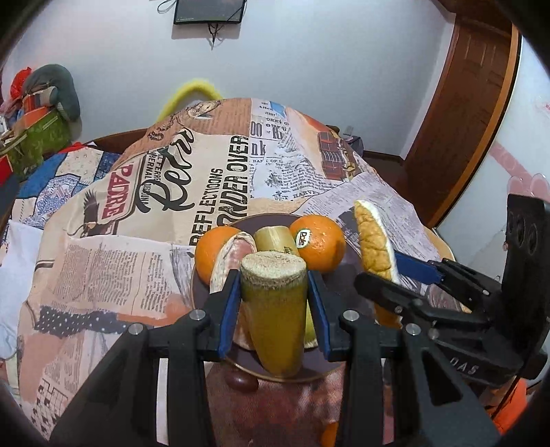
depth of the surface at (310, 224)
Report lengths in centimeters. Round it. 21 cm, roughly.
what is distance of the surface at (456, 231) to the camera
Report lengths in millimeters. It's 983 mm away.
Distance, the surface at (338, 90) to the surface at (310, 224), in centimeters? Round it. Straight line: 159 cm.
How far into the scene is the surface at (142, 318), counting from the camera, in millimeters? Somewhere near 153 mm.
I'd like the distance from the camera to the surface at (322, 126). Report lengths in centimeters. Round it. The camera is 61 cm from the surface at (322, 126).
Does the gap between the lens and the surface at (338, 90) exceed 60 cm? yes
